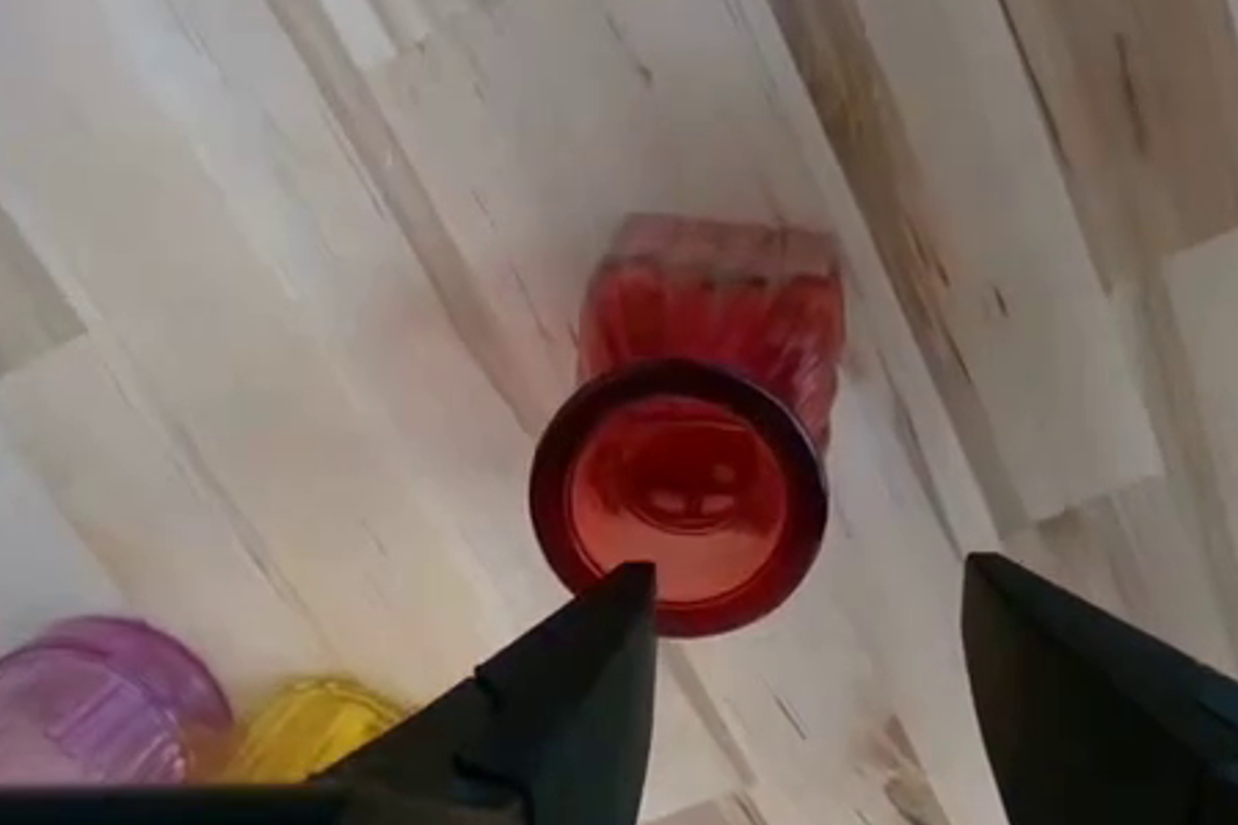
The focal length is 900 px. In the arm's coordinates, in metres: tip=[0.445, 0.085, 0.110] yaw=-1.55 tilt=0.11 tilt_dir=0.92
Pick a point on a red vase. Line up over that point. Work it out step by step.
Red vase: pixel (676, 484)
Going straight down, the gripper lands at: (816, 576)
Gap right in the picture ≈ -0.019 m
Gap up in the picture ≈ 0.010 m
Picture right, in the arm's axes = (cos(yaw), sin(yaw)) = (cos(-1.55), sin(-1.55)) = (0.021, -1.000)
Picture up, in the arm's axes = (-sin(yaw), cos(yaw)) = (1.000, 0.021)
Move = gap right * picture right + gap up * picture up = -0.019 * (0.021, -1.000) + 0.010 * (1.000, 0.021) = (0.010, 0.019) m
Target = tip + move = (0.445, 0.085) + (0.010, 0.019) = (0.455, 0.104) m
Length of the move = sqrt(0.010^2 + 0.019^2) = 0.021 m
Lined up already (within 0.02 m)? 0.021 >= 0.02, so no
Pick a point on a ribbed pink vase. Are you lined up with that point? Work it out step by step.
Ribbed pink vase: pixel (95, 704)
Going straight down, the gripper lands at: (816, 576)
Gap right in the picture ≈ -0.177 m
Gap up in the picture ≈ -0.077 m
Picture right, in the arm's axes = (cos(yaw), sin(yaw)) = (cos(-1.55), sin(-1.55)) = (0.021, -1.000)
Picture up, in the arm's axes = (-sin(yaw), cos(yaw)) = (1.000, 0.021)
Move = gap right * picture right + gap up * picture up = -0.177 * (0.021, -1.000) + (-0.077) * (1.000, 0.021) = (-0.081, 0.175) m
Target = tip + move = (0.445, 0.085) + (-0.081, 0.175) = (0.364, 0.260) m
Length of the move = sqrt((-0.081)^2 + 0.175^2) = 0.193 m
Lined up (within 0.02 m)? 0.193 >= 0.02, so no
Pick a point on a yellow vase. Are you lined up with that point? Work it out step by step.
Yellow vase: pixel (329, 716)
Going straight down, the gripper lands at: (816, 576)
Gap right in the picture ≈ -0.127 m
Gap up in the picture ≈ -0.089 m
Picture right, in the arm's axes = (cos(yaw), sin(yaw)) = (cos(-1.55), sin(-1.55)) = (0.021, -1.000)
Picture up, in the arm's axes = (-sin(yaw), cos(yaw)) = (1.000, 0.021)
Move = gap right * picture right + gap up * picture up = -0.127 * (0.021, -1.000) + (-0.089) * (1.000, 0.021) = (-0.092, 0.125) m
Target = tip + move = (0.445, 0.085) + (-0.092, 0.125) = (0.353, 0.210) m
Length of the move = sqrt((-0.092)^2 + 0.125^2) = 0.155 m
Lined up (within 0.02 m)? 0.155 >= 0.02, so no
